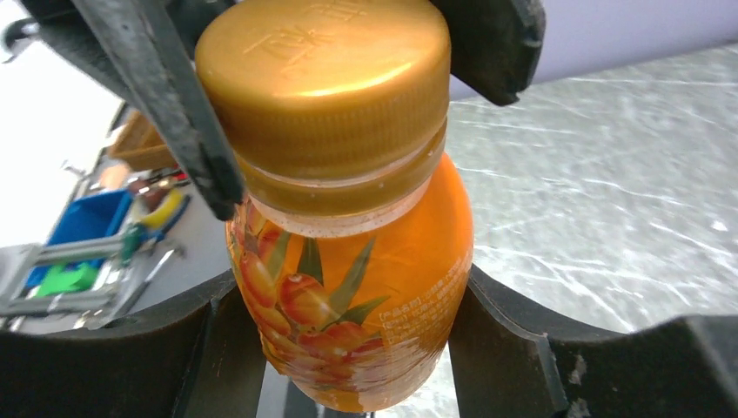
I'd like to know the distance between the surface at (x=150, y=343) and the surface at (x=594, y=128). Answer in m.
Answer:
0.670m
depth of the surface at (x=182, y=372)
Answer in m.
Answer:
0.073m
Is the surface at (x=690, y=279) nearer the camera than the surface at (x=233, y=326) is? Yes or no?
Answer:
no
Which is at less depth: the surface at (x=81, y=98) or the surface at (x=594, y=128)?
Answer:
the surface at (x=594, y=128)
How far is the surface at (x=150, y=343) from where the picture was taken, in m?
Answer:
0.063m
